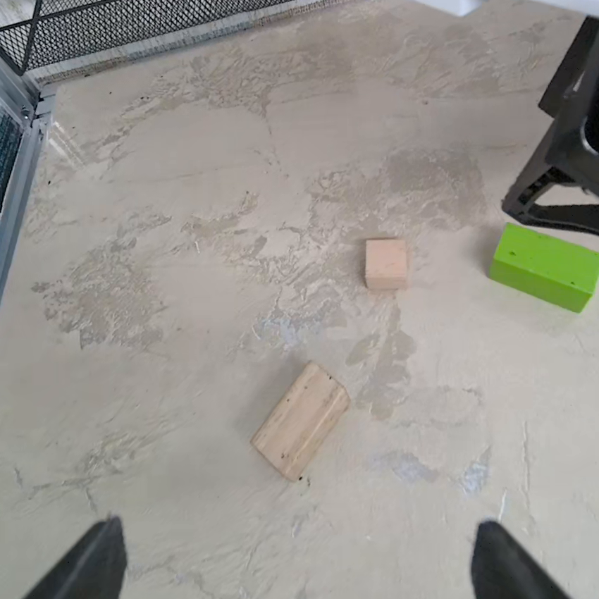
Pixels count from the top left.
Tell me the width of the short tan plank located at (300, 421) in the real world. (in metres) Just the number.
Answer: 0.034
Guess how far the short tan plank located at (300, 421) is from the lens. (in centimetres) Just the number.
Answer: 28.6
